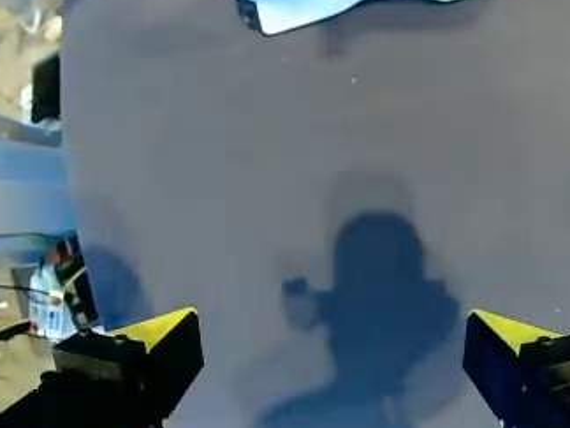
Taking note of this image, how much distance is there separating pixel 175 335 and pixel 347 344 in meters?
0.219

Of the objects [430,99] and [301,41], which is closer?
[430,99]

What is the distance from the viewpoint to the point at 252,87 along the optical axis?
0.297 meters

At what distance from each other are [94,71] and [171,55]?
0.333ft

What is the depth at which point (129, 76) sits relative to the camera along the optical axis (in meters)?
0.327

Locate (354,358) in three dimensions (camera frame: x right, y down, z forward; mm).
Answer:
(54, 119, 285)

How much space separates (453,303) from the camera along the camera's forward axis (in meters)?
0.265

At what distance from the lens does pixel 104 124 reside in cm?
33.4

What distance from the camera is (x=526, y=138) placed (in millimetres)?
245

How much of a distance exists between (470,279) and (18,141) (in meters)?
0.738

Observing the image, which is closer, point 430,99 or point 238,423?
point 430,99

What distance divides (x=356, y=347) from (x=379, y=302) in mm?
44

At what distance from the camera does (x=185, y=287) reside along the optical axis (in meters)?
0.317

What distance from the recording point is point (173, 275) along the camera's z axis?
319 mm

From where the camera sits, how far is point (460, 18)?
25.3 centimetres

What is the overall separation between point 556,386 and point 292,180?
247 millimetres

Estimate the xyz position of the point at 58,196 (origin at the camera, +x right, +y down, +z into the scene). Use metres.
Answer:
(-0.473, -0.025, 0.669)

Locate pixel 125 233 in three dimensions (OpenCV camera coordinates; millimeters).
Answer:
(-152, 20, 330)

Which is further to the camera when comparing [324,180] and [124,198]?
[124,198]

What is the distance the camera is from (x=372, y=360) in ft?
0.923

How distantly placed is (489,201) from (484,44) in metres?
0.131
